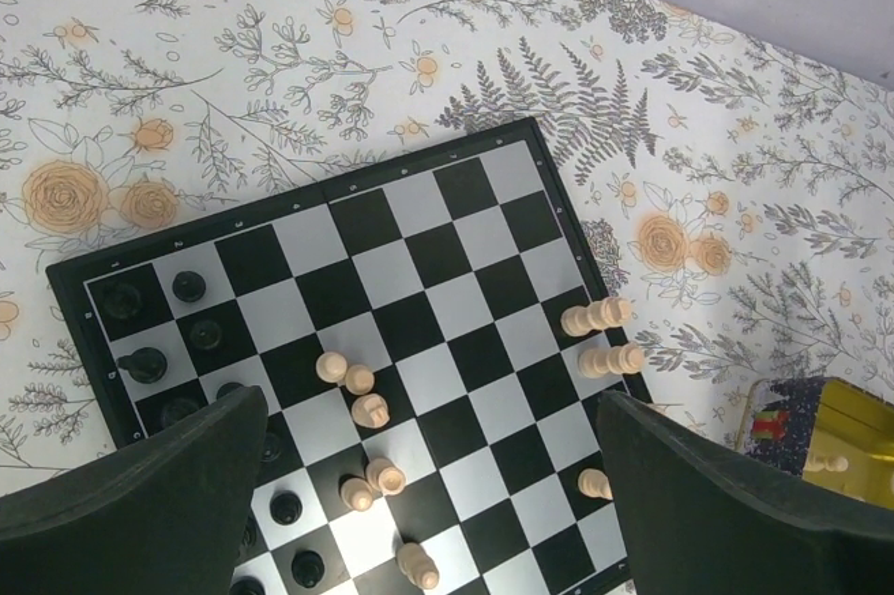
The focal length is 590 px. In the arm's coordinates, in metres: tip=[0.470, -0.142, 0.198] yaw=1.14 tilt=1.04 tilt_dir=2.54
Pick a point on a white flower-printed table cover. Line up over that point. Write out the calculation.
White flower-printed table cover: pixel (81, 121)
Spot straight below the gripper: (353, 408)
Offset right in the image ≈ -0.144 m
Offset up in the image ≈ 0.150 m
Image right, in the arm's axes = (cos(yaw), sin(yaw)) = (cos(1.14), sin(1.14)) = (0.418, 0.909)
Image up, in the arm's axes = (-sin(yaw), cos(yaw)) = (-0.909, 0.418)
Move = offset right × image right + offset up × image up = -0.144 × (0.418, 0.909) + 0.150 × (-0.909, 0.418) = (-0.197, -0.068) m
New position = tip + move = (0.470, -0.142) + (-0.197, -0.068) = (0.273, -0.210) m
Distance to move = √((-0.197)² + (-0.068)²) = 0.208 m
Lined up before the move (within 0.02 m)? 0.208 ≥ 0.02, so no
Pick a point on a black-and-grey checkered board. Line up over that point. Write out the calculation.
Black-and-grey checkered board: pixel (417, 275)
Spot straight below the gripper: (353, 408)
Offset right in the image ≈ 0.037 m
Offset up in the image ≈ 0.074 m
Image right, in the arm's axes = (cos(yaw), sin(yaw)) = (cos(1.14), sin(1.14)) = (0.418, 0.909)
Image up, in the arm's axes = (-sin(yaw), cos(yaw)) = (-0.909, 0.418)
Move = offset right × image right + offset up × image up = 0.037 × (0.418, 0.909) + 0.074 × (-0.909, 0.418) = (-0.052, 0.065) m
New position = tip + move = (0.470, -0.142) + (-0.052, 0.065) = (0.418, -0.077) m
Distance to move = √((-0.052)² + 0.065²) = 0.083 m
Lined up before the move (within 0.02 m)? 0.083 ≥ 0.02, so no
